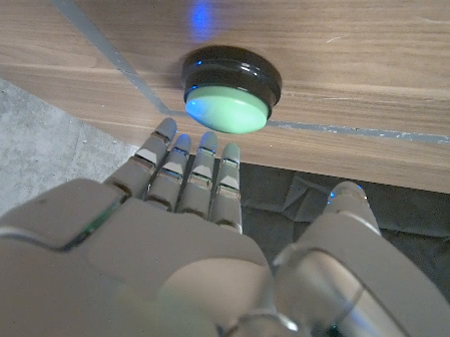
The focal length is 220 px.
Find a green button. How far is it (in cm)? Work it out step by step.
Pixel: (225, 107)
Endpoints: (187, 102), (266, 118)
Size in pixels = √((266 - 187)² + (118 - 102)²) = 81 px
Actual size ≈ 6.2 cm
Distance = focal length × actual size / size in pixels = 220 × 6.2 / 81 = 16.8 cm
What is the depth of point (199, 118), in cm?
18.8
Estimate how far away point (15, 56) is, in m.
0.231
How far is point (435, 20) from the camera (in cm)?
10.5
